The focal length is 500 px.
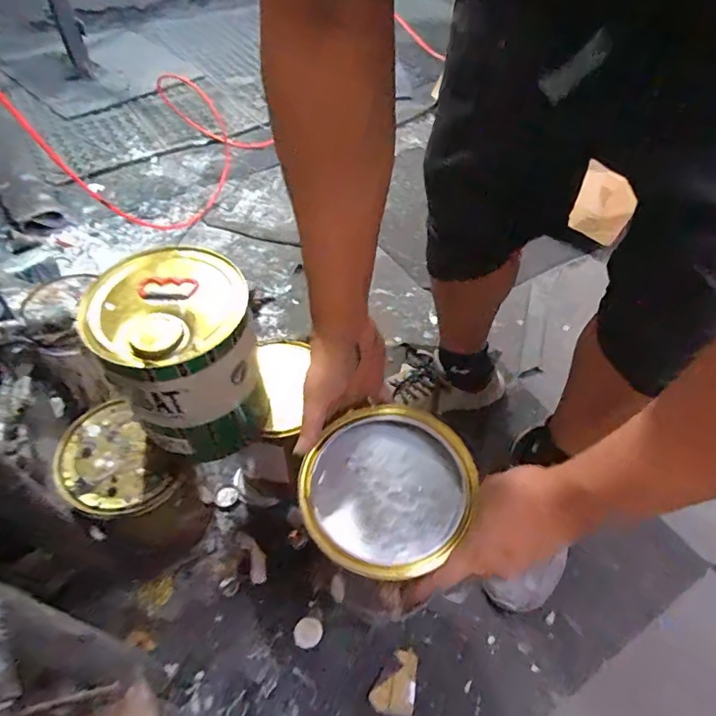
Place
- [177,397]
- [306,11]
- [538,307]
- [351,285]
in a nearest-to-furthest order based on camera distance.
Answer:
1. [306,11]
2. [351,285]
3. [177,397]
4. [538,307]

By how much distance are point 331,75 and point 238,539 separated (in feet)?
2.162

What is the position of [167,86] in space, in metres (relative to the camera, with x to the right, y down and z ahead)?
(-0.594, -0.847, 1.558)

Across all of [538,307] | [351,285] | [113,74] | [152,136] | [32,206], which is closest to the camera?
[351,285]

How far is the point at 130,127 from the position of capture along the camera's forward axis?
146.1 centimetres

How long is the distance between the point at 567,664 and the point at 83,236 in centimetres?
127.1

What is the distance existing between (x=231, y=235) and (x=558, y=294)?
0.761 m

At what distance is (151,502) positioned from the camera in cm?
60.3

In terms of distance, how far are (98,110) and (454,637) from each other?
5.508ft

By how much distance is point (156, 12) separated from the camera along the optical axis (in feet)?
6.169

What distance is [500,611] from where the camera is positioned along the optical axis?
0.689 meters

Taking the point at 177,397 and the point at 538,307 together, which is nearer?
the point at 177,397

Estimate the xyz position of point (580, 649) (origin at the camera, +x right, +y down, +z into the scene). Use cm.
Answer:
(29.7, 39.1, 66.8)

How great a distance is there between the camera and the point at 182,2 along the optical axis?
1957mm

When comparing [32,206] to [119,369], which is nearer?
[119,369]

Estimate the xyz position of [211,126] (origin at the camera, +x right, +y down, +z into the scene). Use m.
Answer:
(-0.435, -0.687, 1.481)

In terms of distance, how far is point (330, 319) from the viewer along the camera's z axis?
44.3 cm

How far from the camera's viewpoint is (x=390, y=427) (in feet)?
1.676

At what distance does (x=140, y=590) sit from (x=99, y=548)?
84 millimetres

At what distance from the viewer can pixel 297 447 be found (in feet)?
1.452

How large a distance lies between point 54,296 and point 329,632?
2.094 ft

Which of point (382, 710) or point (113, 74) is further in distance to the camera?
point (113, 74)

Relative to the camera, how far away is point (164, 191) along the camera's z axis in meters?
1.298
